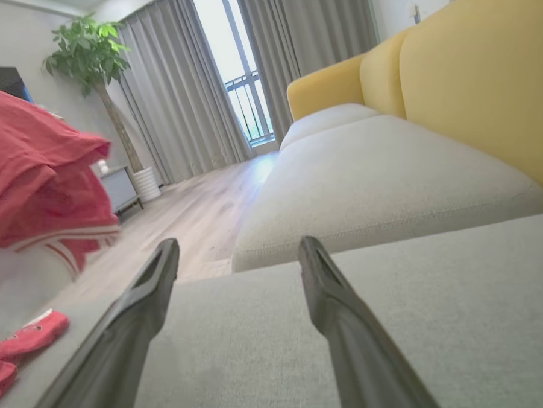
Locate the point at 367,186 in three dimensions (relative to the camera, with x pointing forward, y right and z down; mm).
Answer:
(616, 187, -34)

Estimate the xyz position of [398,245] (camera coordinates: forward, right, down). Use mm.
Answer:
(391, 157, 53)

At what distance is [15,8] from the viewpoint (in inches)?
99.87

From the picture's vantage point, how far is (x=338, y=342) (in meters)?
0.07

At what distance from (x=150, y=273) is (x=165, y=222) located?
232.0 cm

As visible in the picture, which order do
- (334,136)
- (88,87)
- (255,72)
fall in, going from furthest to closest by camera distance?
(255,72) → (88,87) → (334,136)

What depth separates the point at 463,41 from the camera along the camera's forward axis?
2.459ft

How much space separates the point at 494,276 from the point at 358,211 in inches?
11.38

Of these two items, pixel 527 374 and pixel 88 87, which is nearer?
pixel 527 374

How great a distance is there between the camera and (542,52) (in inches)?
19.35

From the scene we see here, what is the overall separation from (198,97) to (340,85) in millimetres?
1856

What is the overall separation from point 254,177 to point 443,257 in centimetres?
247.5

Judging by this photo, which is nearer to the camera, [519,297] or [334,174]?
[519,297]

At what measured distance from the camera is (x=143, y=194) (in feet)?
10.59

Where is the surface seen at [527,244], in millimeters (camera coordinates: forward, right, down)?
(311, 249, 40)

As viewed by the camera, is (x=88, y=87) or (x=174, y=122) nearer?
(x=88, y=87)

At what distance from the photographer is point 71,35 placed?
2778mm

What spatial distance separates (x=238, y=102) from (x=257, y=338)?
378.4 centimetres

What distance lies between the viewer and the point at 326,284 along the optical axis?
82 millimetres

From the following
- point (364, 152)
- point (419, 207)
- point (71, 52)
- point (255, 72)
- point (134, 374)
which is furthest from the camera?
point (255, 72)

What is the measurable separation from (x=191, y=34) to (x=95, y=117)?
146.7cm

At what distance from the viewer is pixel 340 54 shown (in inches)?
129.89

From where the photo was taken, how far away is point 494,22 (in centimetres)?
61.3
